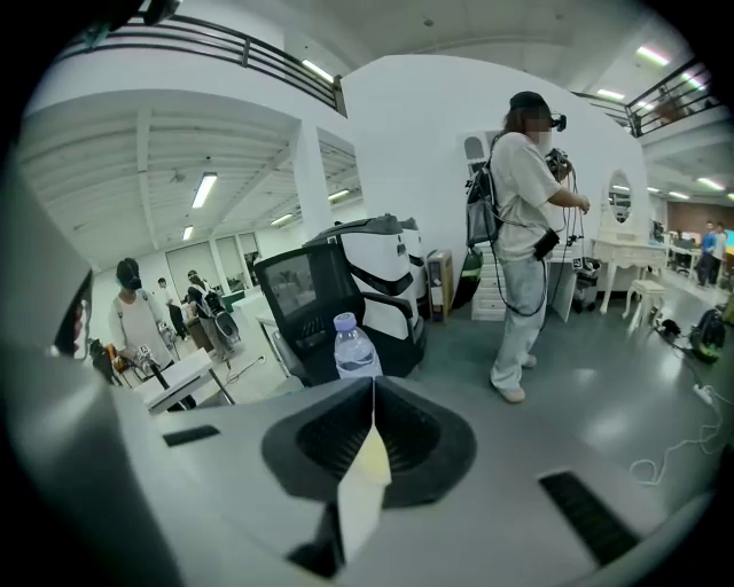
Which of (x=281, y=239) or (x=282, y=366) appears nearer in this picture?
(x=282, y=366)

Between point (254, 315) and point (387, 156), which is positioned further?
point (254, 315)

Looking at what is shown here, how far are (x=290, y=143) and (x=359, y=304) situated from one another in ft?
6.115

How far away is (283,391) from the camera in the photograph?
1237 mm

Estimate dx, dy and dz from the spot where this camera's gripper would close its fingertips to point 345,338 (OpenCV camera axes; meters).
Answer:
(-0.034, 0.014, 0.134)

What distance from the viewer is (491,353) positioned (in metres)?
1.118

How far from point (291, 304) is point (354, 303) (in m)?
0.337

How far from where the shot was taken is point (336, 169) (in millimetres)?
3216

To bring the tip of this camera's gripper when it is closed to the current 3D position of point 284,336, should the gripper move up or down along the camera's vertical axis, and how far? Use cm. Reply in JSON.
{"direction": "down", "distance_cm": 14.5}

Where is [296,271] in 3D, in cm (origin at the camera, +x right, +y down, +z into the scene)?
(-39.3, -10.5, 82.3)

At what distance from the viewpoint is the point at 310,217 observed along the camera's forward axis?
157.6 cm

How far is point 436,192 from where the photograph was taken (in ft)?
5.745

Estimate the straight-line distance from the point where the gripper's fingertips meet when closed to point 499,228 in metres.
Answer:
0.881

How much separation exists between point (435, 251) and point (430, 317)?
772 millimetres

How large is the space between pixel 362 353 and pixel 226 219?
555.6 centimetres

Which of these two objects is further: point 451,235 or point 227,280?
point 227,280

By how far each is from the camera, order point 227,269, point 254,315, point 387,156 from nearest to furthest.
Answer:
point 387,156 < point 254,315 < point 227,269

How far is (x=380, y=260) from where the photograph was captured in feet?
3.240

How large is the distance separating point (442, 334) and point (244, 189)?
4167 millimetres

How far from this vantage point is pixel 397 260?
1.064m

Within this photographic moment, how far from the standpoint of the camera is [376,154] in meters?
1.893

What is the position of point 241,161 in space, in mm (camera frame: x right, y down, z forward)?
(-1983, -1954, 1815)

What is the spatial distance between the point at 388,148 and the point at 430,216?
40.80 inches

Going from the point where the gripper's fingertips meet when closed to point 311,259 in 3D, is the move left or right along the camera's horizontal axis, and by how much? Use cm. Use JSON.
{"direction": "left", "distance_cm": 33.1}

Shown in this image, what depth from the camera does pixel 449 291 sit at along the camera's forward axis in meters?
1.689

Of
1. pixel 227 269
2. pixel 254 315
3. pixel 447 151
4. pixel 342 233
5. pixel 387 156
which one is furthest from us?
pixel 227 269

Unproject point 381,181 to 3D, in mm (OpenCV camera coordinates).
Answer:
(91, -1431, 2014)
